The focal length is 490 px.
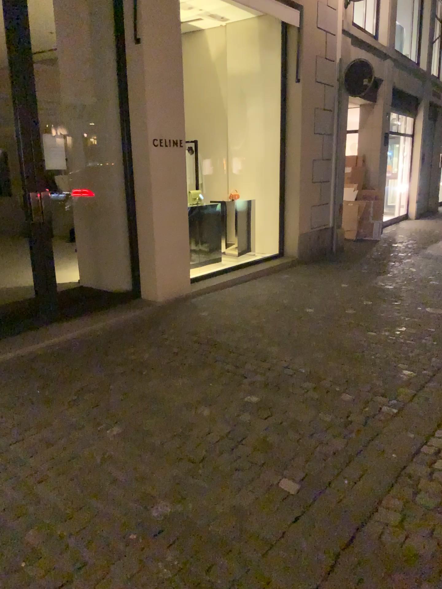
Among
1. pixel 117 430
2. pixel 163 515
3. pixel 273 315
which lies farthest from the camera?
pixel 273 315

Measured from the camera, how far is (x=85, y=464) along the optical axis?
2494 millimetres

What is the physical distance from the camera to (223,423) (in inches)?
115

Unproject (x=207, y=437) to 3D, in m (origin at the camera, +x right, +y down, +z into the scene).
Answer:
(-0.07, 0.85, 2.77)

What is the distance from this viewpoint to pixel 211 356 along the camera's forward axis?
12.9 feet

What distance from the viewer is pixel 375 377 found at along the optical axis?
140 inches

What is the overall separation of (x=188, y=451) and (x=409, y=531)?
114cm

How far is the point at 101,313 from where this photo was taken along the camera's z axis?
480 centimetres

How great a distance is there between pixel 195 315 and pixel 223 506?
2.83 m

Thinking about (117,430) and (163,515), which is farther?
(117,430)

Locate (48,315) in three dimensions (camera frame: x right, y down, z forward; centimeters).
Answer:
(-155, 25, 441)

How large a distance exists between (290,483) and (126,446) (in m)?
0.90

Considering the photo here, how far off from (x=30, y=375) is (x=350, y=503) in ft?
7.89

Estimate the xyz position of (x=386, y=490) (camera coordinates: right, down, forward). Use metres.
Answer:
(0.78, 0.95, 2.30)

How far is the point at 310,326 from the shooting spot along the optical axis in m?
4.61

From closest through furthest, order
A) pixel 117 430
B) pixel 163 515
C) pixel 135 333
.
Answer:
pixel 163 515 < pixel 117 430 < pixel 135 333

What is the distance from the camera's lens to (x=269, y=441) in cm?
272

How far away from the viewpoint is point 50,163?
4387 millimetres

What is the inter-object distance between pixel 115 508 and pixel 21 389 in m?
1.49

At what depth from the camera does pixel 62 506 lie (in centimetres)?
219

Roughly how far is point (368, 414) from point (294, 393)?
502 millimetres

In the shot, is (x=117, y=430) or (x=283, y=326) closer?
(x=117, y=430)
